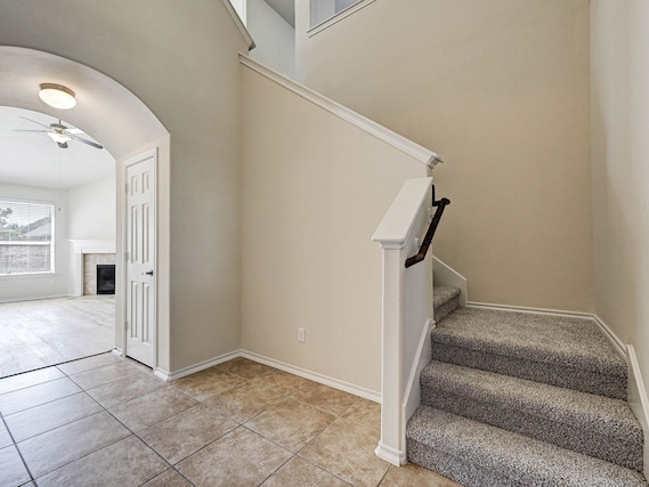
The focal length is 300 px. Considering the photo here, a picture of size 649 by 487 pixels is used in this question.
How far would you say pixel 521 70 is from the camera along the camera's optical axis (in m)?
2.75

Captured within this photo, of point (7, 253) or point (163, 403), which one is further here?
point (7, 253)

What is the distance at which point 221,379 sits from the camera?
2674 mm

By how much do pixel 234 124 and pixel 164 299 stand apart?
1.90 m

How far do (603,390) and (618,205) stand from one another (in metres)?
1.02

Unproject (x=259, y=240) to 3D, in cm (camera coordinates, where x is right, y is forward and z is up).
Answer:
(-68, 307, 4)

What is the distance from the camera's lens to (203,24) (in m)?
2.89

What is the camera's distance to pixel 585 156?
2513 mm

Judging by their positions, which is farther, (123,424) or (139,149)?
(139,149)

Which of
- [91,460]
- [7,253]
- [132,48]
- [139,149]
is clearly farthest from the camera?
[7,253]

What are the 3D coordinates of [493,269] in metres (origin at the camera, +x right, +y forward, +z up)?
(1.55, 2.88, -0.24)

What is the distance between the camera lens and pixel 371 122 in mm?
2349

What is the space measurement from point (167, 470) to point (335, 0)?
18.4ft

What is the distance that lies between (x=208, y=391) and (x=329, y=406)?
1.01 m

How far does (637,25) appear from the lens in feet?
5.03

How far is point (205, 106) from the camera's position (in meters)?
2.92

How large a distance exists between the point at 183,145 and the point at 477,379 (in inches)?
115

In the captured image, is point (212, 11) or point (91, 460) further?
point (212, 11)

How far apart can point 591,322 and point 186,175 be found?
3.56 m

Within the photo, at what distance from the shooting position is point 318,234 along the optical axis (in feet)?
8.72

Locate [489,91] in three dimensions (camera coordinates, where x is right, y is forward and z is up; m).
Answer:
(1.52, 2.88, 1.41)

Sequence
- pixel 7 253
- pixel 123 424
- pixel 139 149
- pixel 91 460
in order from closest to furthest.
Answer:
1. pixel 91 460
2. pixel 123 424
3. pixel 139 149
4. pixel 7 253

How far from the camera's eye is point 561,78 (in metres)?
2.59
